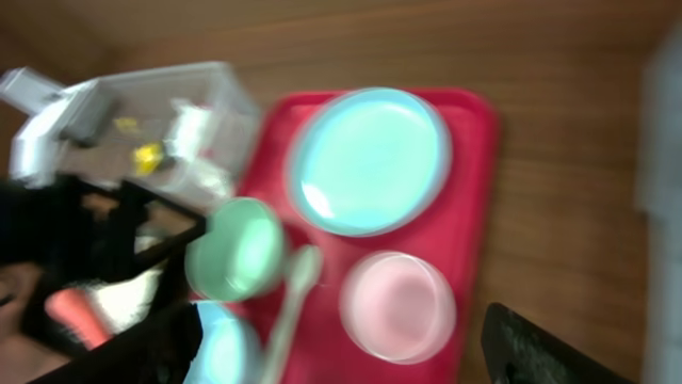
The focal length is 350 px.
You're trying to reach the blue bowl located at 368,164. Move left or right? Use a full sentence. With respect to the fingers, the blue bowl located at 368,164 is located on the right.
From the wrist camera view, how far is the pink cup from the fingertips in centimetres? Use a full sentence. From the fingertips, the distance to the pink cup comes to 25.2 centimetres.
For alignment with the red tray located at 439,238, would you move the gripper left or right? Use a full sentence. Relative to the end effector, the red tray falls on the right.
